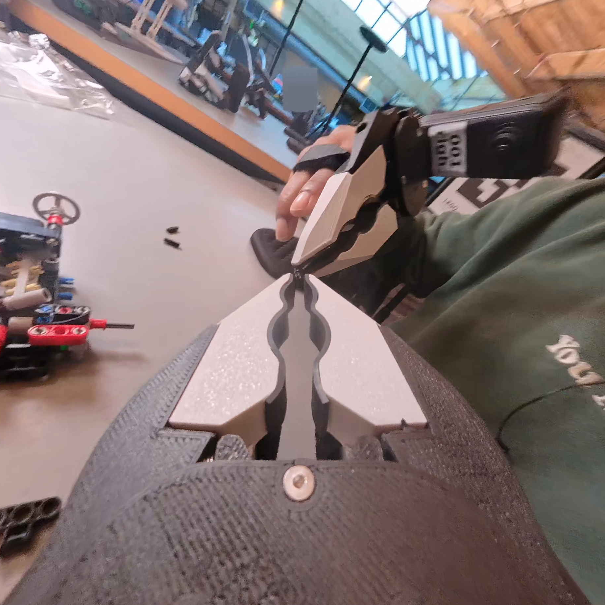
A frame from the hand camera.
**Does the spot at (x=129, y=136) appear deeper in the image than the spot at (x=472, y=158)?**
Yep

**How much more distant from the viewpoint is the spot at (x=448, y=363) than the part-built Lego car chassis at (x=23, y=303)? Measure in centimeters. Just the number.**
12.9

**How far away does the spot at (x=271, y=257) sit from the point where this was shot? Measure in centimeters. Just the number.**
35.1

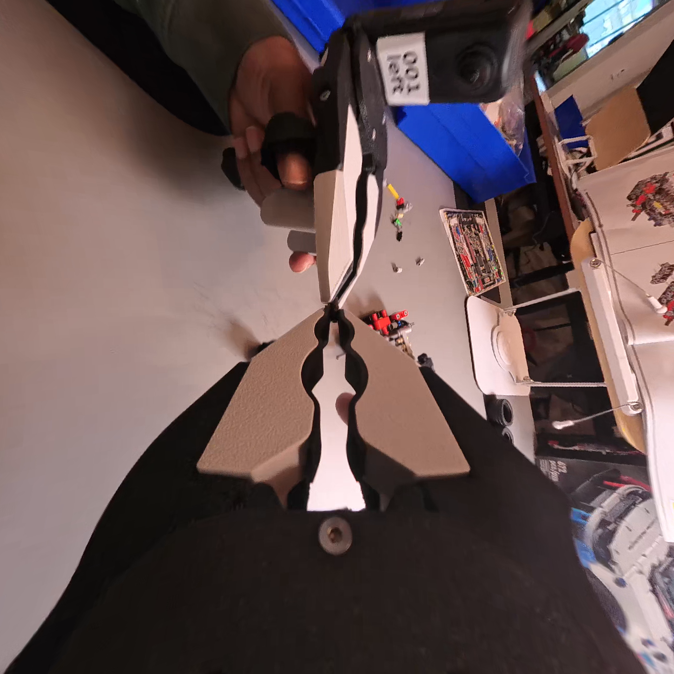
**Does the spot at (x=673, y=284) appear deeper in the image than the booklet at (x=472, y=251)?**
Nope

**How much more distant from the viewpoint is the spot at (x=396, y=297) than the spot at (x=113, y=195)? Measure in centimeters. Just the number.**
17.4

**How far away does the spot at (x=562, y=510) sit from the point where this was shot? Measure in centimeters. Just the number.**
44.7

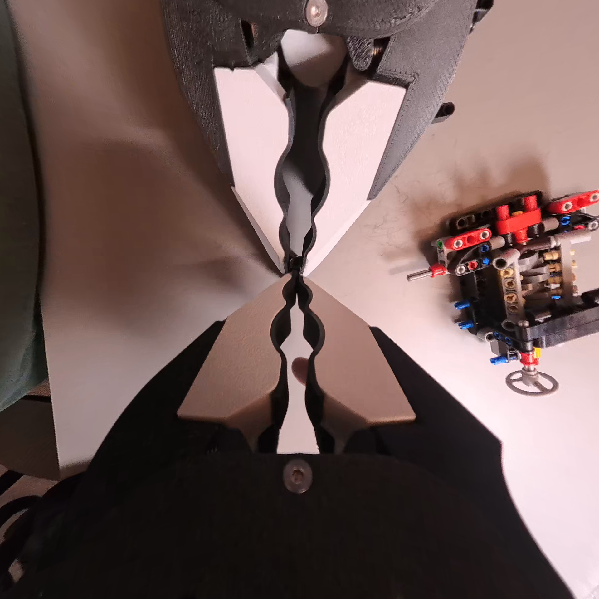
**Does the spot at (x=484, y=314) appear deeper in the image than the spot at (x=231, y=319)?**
Yep

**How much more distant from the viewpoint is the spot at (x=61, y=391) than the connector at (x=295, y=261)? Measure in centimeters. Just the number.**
3.8

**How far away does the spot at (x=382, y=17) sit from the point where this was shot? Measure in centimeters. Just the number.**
7.0

